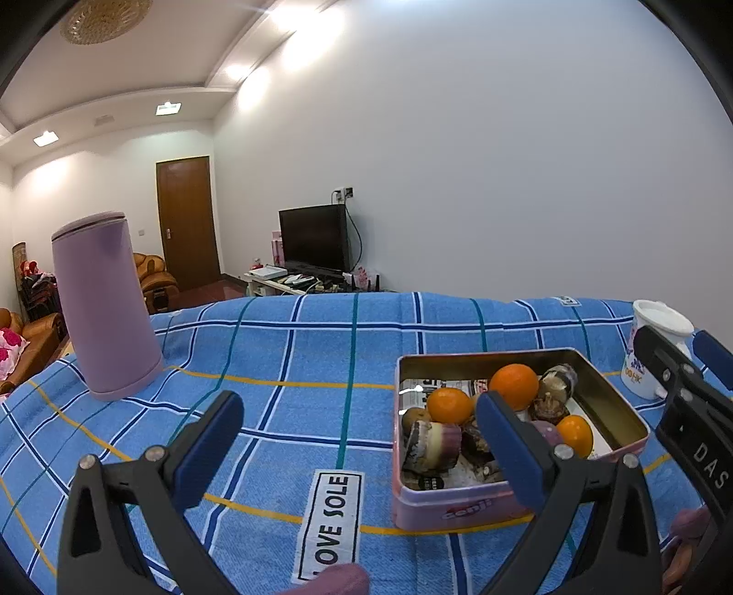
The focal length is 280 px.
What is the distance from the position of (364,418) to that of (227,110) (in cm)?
437.4

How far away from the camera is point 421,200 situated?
4.599ft

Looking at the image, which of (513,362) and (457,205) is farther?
(457,205)

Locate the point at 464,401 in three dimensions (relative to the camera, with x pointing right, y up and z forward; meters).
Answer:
(0.088, -0.073, 0.215)

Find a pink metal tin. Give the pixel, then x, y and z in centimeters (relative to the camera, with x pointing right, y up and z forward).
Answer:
(458, 508), at (5.5, -10.7, 12.0)

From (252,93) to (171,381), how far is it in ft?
11.346

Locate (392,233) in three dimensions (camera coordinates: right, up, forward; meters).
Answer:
(0.203, 0.477, 1.610)

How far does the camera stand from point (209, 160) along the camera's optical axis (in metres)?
3.486

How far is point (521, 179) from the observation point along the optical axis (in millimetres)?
991

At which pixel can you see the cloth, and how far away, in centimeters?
[298,348], 33.4 centimeters

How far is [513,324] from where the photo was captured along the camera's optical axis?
0.310 m

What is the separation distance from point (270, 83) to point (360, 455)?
3.180 meters

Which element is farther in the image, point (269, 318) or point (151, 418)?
point (269, 318)

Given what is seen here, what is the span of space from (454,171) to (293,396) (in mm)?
1343

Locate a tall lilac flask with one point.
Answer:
(106,307)

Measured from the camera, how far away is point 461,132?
3.630ft

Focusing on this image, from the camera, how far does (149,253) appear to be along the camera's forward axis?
10.547 feet

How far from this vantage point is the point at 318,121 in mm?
1756

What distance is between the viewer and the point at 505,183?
3.444 feet

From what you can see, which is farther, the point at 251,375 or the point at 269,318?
the point at 269,318
